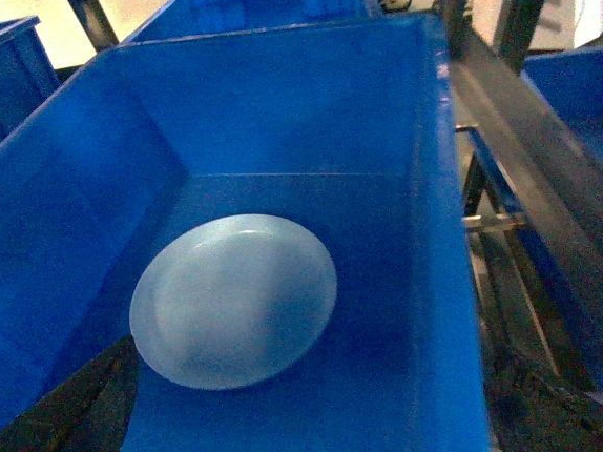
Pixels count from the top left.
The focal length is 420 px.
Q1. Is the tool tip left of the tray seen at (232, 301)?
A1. No

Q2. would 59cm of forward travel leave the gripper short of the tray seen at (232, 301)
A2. No

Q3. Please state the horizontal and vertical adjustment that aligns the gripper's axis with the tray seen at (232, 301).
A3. Left 5.1cm, down 16.5cm

